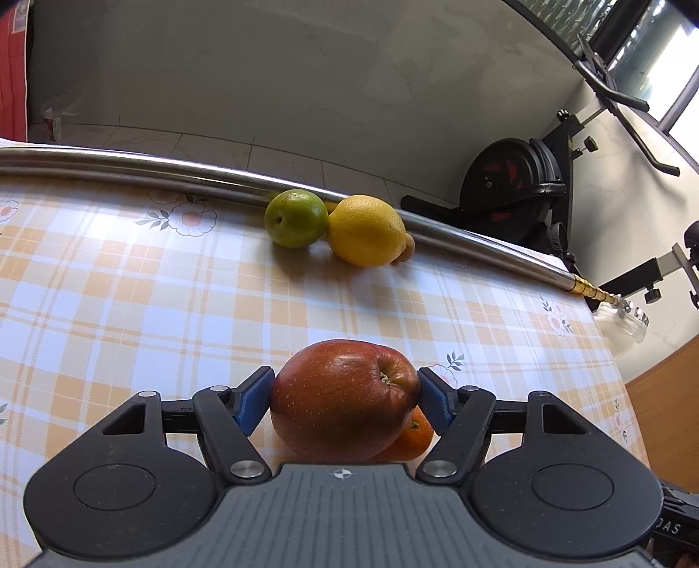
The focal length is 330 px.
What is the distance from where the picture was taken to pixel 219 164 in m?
1.06

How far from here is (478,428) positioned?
75 millimetres

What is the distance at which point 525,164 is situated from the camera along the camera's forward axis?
995 mm

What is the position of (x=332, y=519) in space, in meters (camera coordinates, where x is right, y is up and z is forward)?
(-0.002, -0.038, 0.046)

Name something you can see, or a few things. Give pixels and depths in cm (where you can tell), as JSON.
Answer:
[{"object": "red apple", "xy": [345, 399], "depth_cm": 11.1}, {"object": "metal pole", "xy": [131, 164], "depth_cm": 21.2}, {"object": "green citrus", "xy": [295, 218], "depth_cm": 22.9}, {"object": "small brown fruit", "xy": [407, 253]}, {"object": "exercise bike", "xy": [520, 192], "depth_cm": 99.7}, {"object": "small mandarin", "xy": [410, 437], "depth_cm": 16.0}]

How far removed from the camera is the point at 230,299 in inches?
8.14

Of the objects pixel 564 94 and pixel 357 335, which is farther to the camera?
pixel 564 94

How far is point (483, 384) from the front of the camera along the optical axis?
250 millimetres

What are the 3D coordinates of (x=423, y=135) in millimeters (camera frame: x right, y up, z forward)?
(338, 674, 1236)

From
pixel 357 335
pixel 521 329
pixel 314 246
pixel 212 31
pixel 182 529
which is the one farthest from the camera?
pixel 212 31

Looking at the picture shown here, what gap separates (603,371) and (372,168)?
48.77 inches

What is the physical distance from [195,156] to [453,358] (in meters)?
1.15

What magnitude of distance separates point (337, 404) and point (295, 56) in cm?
121.3

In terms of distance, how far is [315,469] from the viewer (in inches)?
2.37

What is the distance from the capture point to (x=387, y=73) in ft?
3.31

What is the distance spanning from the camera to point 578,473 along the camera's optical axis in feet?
0.16

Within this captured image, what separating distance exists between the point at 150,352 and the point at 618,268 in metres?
1.32

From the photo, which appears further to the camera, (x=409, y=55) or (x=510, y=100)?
(x=510, y=100)
